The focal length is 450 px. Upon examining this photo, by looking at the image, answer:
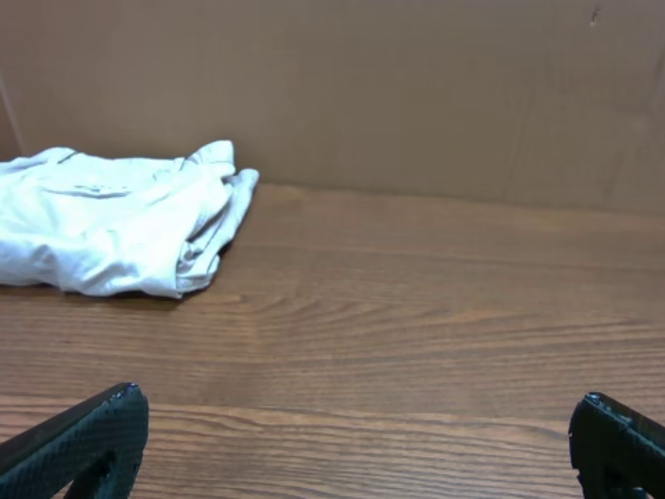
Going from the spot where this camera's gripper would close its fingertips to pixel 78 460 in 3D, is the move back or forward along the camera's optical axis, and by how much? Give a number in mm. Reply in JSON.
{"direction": "back", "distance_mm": 19}

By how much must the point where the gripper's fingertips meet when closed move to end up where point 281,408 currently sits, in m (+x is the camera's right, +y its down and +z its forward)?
(-0.038, 0.071, 0.204)

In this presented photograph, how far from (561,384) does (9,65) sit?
27.26 inches

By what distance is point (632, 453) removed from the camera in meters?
0.07

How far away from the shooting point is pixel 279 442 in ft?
0.91

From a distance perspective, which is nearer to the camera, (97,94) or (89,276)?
(89,276)

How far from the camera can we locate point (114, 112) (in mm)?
587

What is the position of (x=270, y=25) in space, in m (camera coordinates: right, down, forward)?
(-0.070, -0.256, 0.519)

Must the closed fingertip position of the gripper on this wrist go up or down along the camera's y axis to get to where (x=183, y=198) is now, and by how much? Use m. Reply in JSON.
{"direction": "up", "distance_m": 0.083}

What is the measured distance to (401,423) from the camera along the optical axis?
0.29 metres

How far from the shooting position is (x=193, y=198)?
443 mm

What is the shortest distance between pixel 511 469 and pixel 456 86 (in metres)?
0.43

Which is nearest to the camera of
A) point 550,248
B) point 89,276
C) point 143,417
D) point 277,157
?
point 143,417

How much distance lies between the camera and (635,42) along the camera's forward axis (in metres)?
0.50

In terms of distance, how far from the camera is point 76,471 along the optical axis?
2.99 inches

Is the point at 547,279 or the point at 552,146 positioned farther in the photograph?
the point at 552,146

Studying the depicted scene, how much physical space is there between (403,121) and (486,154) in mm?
120

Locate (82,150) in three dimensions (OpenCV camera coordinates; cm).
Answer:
(-33.1, -13.2, 61.7)

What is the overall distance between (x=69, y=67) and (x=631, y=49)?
26.37 inches

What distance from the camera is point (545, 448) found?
10.94 inches

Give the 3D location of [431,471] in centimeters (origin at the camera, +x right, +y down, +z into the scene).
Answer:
(5.9, 13.3, 26.3)

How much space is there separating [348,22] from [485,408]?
0.43m

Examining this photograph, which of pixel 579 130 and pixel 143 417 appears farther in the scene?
pixel 579 130

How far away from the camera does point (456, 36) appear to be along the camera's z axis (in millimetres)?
510

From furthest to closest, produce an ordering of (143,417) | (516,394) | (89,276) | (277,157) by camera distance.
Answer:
(277,157) → (89,276) → (516,394) → (143,417)

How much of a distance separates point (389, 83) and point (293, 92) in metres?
0.12

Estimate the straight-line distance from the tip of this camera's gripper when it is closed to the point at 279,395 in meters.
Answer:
0.23
